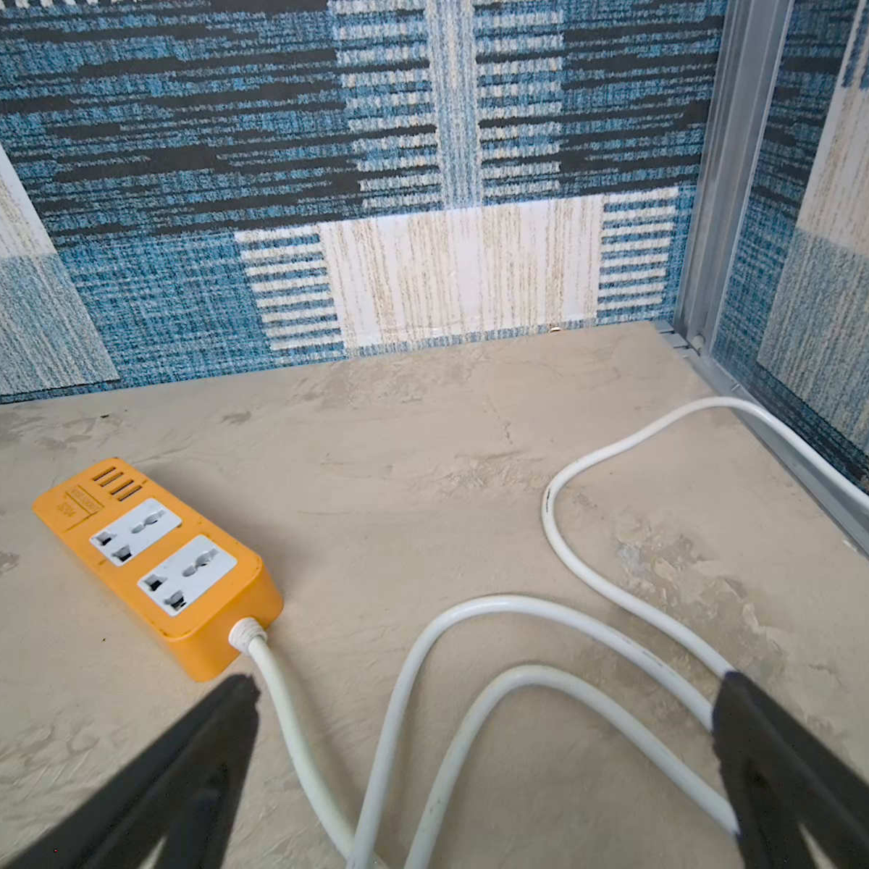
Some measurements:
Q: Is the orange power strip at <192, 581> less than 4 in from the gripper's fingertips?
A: no
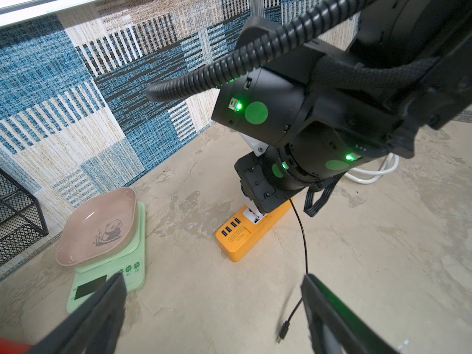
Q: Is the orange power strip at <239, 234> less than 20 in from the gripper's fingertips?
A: yes
